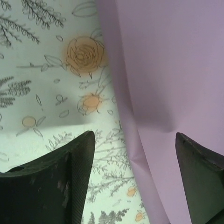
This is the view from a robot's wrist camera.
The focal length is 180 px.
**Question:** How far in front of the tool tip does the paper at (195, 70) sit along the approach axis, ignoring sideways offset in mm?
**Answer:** 65

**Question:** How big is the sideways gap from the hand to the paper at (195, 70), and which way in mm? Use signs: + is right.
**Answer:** 59

